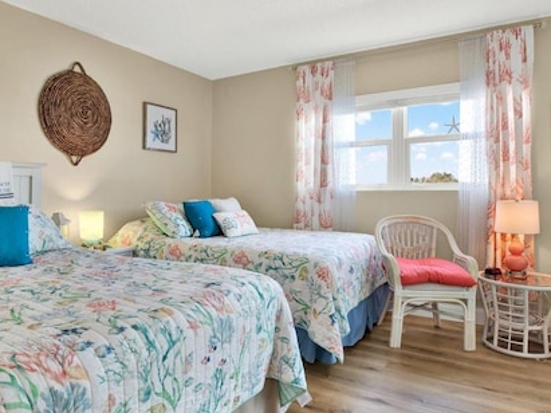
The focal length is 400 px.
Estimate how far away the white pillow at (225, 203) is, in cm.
382.2
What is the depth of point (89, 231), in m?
3.174
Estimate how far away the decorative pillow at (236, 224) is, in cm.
347.5
